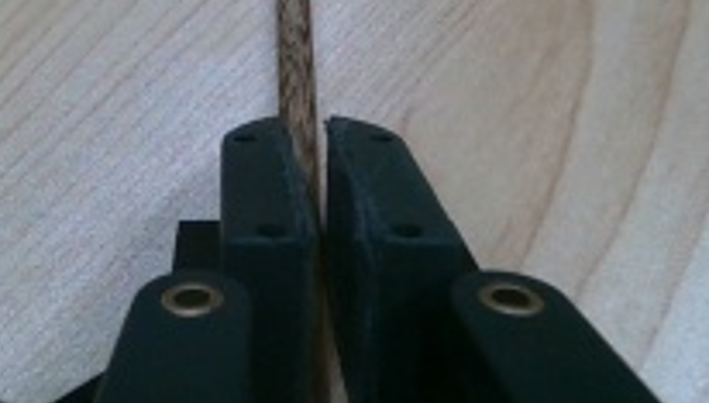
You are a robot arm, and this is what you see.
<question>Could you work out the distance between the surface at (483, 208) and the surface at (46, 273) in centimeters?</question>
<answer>About 6.6 centimetres.</answer>
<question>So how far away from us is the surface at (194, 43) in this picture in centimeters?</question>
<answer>About 12.3 centimetres.</answer>
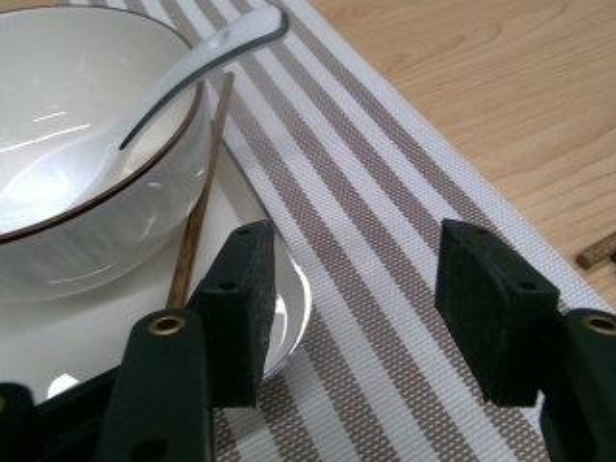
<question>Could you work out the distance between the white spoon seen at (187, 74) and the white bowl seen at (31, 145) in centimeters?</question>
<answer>About 8.5 centimetres.</answer>
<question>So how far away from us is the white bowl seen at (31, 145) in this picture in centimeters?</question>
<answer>About 16.8 centimetres.</answer>
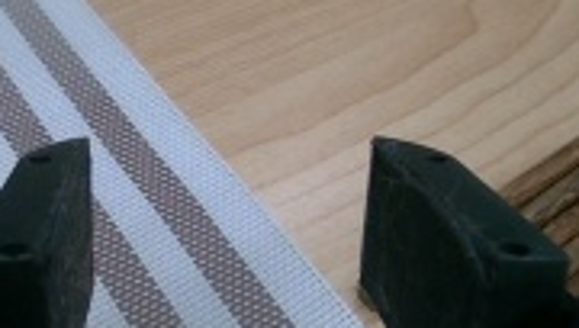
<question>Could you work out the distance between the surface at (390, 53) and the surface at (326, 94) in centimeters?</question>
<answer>About 3.3 centimetres.</answer>
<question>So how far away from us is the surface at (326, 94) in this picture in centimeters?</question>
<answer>About 22.1 centimetres.</answer>
